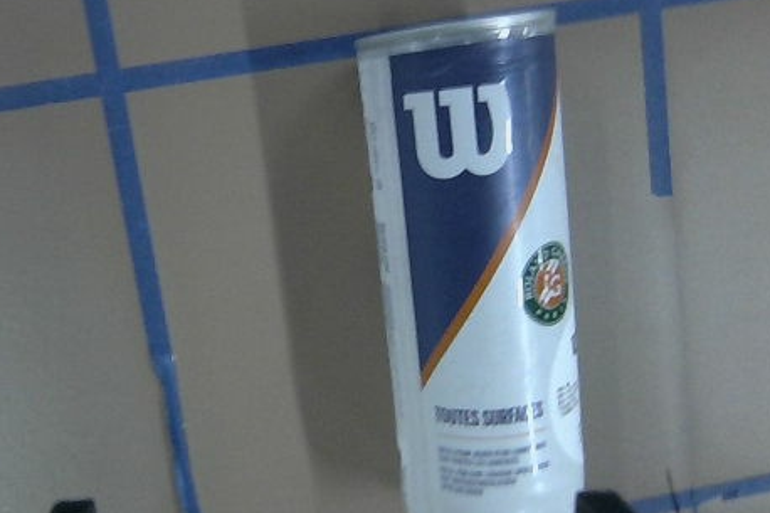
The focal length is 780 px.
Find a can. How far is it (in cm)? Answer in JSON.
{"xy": [461, 95], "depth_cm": 26.7}
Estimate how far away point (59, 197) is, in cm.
33.1
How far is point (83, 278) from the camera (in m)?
0.34
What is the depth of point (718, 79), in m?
0.35
